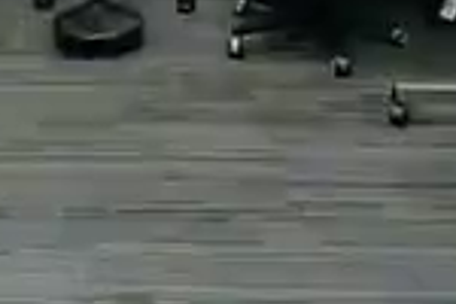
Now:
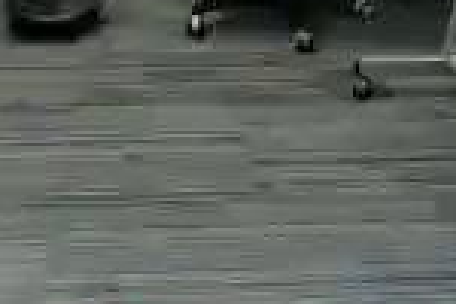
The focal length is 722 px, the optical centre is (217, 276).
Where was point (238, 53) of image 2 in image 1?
[276, 75]
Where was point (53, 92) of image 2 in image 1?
[96, 107]
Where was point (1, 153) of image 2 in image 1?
[45, 164]
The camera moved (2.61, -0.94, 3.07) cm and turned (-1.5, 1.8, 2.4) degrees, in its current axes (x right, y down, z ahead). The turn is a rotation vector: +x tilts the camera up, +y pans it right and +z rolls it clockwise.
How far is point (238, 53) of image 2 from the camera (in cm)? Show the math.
In image 1: (276, 75)
Lens distortion: small
With the camera's turn undone = (276, 75) rotated by (1.5, -1.8, -2.4) degrees = (245, 53)
Parallax in x = 245 - 238 = 7 px, too small to triangulate
Depth by eye: about 230.5 cm
